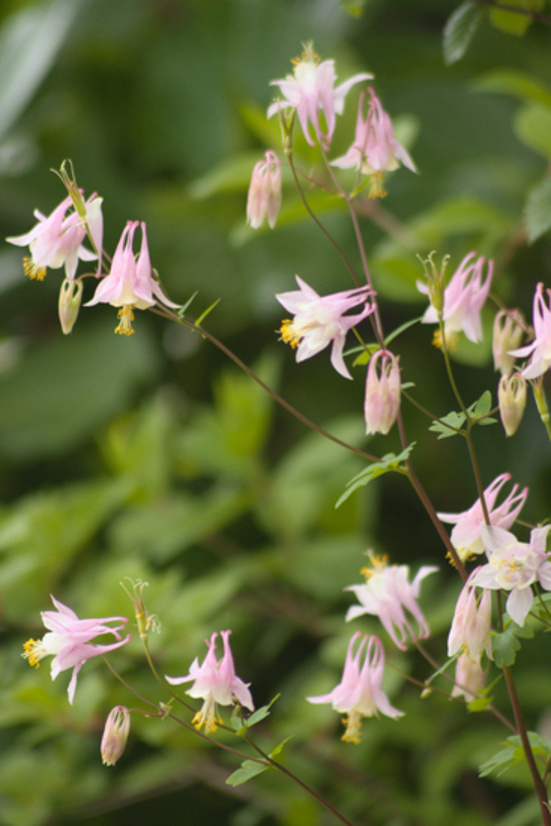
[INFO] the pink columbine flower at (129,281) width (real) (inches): 1.0
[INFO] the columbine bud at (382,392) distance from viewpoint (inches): 14.9
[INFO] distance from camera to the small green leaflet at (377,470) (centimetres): 38.7
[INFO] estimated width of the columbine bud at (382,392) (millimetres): 11
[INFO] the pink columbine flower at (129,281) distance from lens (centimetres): 38.8
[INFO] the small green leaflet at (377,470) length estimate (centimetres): 3.2
